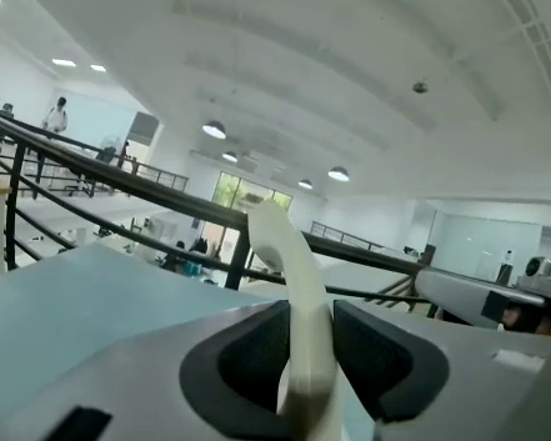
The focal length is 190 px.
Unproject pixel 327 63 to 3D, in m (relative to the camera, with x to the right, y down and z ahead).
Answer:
(0.784, -2.660, 2.467)

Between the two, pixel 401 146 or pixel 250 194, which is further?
pixel 250 194

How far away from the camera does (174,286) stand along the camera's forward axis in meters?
0.573

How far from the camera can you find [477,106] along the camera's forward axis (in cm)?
155.2

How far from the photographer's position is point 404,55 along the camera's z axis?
1640 millimetres

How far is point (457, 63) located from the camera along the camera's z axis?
1210mm

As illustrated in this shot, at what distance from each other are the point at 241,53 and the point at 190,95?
6.904 ft

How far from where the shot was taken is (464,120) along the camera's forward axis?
1.993m

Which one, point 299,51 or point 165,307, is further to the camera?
point 299,51

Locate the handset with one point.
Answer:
(290,285)

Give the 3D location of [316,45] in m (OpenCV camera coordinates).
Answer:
(0.537, -2.780, 2.227)

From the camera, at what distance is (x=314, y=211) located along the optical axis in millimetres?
6783

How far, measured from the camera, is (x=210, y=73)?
11.522 ft

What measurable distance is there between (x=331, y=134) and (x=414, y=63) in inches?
107.71

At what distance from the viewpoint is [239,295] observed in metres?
0.661

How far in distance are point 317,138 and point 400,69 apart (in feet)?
9.512

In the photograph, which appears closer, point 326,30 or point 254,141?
point 326,30

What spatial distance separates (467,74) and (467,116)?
0.960m
